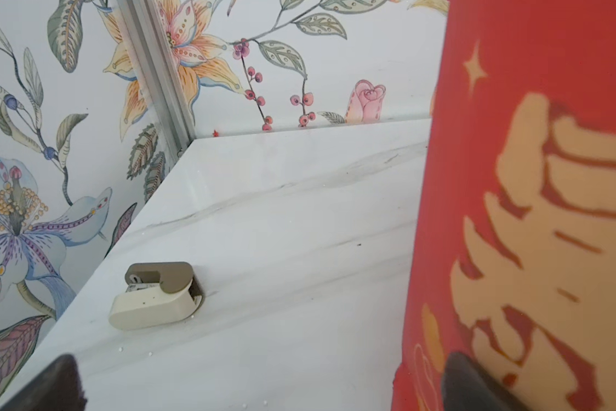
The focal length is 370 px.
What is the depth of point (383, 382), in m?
0.207
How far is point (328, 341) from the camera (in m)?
0.234
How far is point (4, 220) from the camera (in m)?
0.326
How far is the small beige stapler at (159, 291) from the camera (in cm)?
27.9
